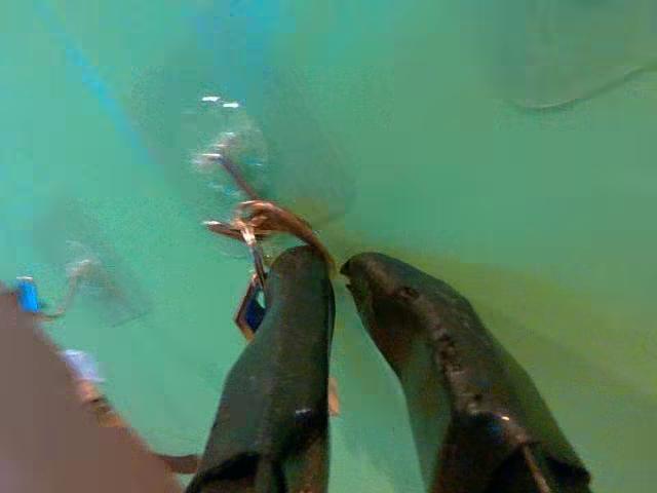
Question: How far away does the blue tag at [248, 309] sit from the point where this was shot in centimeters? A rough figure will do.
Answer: About 12 cm from the camera.

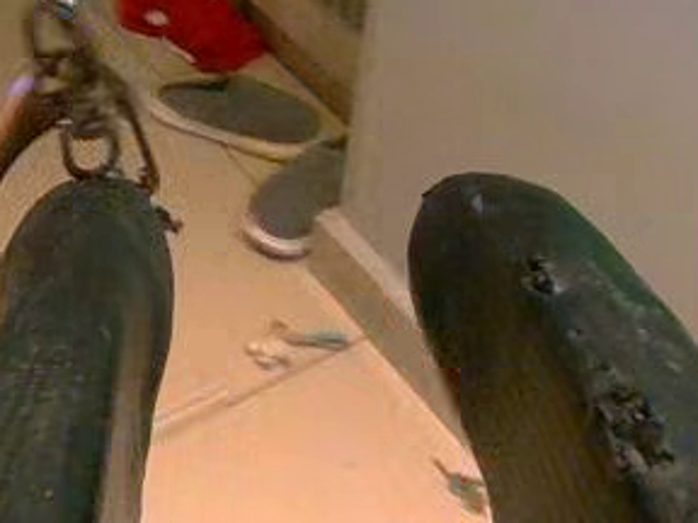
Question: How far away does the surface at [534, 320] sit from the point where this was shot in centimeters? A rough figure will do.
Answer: About 8 cm from the camera.

